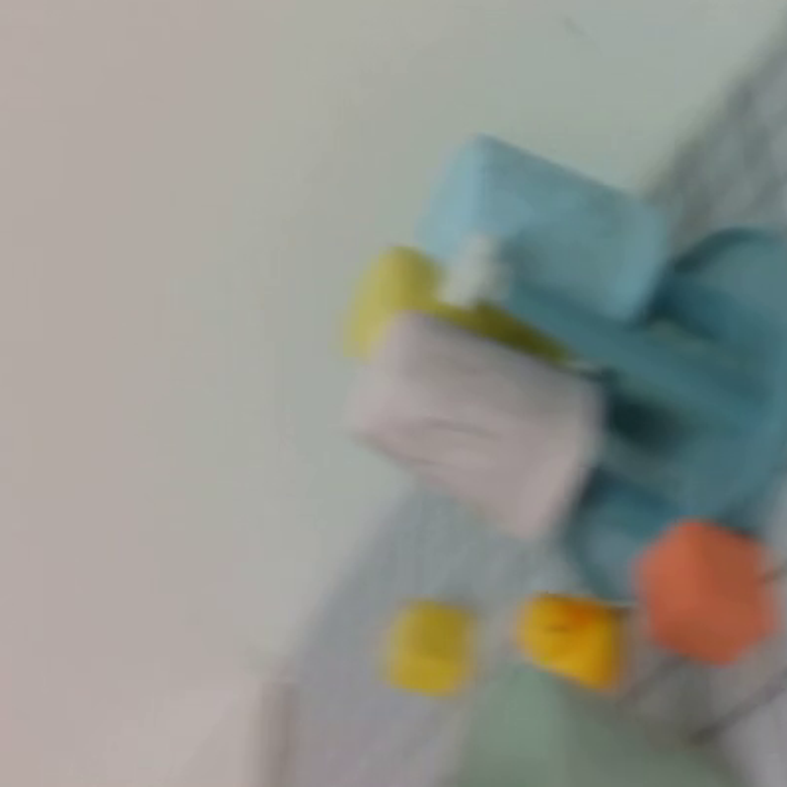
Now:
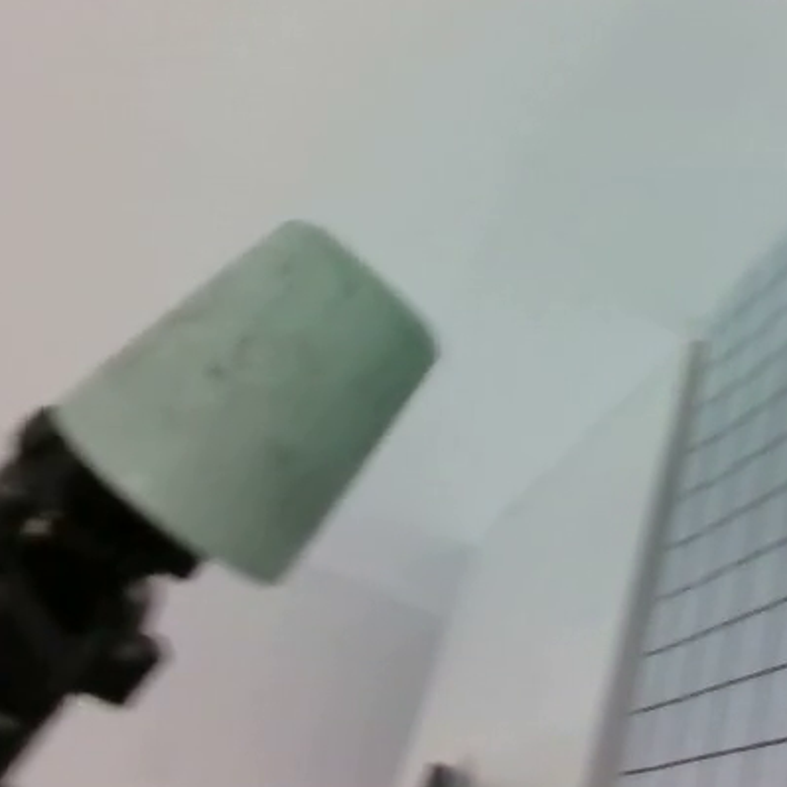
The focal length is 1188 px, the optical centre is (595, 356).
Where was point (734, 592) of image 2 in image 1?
out of view
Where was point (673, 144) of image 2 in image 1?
[228, 490]
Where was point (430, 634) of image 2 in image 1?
out of view
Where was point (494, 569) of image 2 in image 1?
out of view
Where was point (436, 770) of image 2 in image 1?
out of view
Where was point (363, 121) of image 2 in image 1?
out of view
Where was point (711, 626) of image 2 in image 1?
out of view
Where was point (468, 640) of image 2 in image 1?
out of view
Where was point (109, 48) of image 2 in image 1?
out of view
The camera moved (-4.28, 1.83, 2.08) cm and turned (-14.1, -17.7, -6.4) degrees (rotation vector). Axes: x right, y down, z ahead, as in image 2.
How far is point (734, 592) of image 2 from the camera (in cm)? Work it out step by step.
Match in image 1: out of view, so can't triangulate
Depth ≈ 69.0 cm
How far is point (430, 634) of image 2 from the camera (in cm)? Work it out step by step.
Match in image 1: out of view, so can't triangulate
Depth ≈ 154.4 cm
